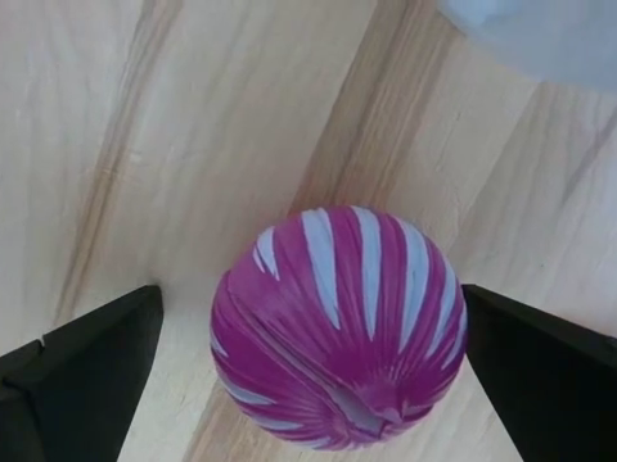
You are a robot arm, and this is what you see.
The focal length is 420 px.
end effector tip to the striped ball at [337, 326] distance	0.034 m
